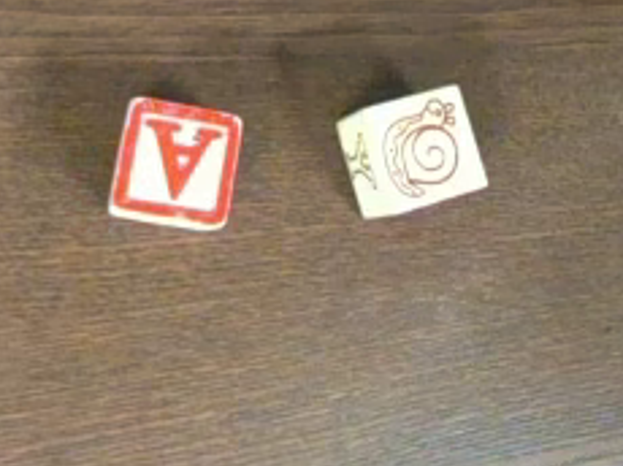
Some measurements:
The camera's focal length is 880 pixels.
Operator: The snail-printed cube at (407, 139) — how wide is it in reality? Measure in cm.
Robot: 3.6 centimetres
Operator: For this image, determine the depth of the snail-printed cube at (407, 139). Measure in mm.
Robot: 244 millimetres
